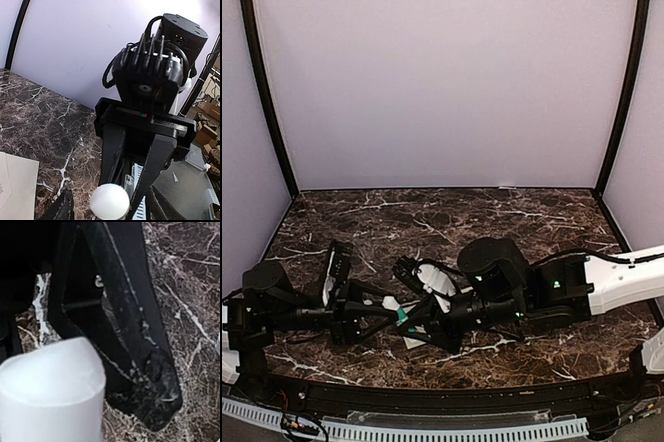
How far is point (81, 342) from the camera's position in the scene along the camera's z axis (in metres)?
0.064

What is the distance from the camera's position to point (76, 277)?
0.116 m

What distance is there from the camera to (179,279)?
396 mm

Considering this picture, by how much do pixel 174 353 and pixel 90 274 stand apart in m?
0.240

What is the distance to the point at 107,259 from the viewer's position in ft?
0.279

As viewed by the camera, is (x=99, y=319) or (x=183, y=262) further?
(x=183, y=262)

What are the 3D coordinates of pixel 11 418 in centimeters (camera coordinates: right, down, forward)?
(-1.6, 1.5, 5.5)

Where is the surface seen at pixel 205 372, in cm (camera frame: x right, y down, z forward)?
(9.5, 3.9, 32.7)

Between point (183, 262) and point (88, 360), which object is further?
point (183, 262)

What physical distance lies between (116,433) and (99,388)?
0.259 metres

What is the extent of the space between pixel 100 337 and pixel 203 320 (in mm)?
273

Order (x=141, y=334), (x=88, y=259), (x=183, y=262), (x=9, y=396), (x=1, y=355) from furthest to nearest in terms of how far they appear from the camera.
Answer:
(x=183, y=262) > (x=1, y=355) > (x=88, y=259) > (x=141, y=334) > (x=9, y=396)

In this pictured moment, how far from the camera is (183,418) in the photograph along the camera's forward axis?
0.997ft

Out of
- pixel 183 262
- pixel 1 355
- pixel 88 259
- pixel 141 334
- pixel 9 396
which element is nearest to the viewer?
pixel 9 396

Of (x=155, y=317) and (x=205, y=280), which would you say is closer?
(x=155, y=317)

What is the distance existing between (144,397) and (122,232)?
4.2 centimetres

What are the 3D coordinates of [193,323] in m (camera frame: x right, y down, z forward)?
(0.090, -0.009, 0.359)

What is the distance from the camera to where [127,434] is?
0.302 metres

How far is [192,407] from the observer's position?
1.012 ft

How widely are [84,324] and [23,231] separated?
0.039 meters

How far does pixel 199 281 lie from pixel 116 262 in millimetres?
327

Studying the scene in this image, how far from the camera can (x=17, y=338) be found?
0.379 m

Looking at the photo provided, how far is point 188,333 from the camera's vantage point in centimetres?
35.3
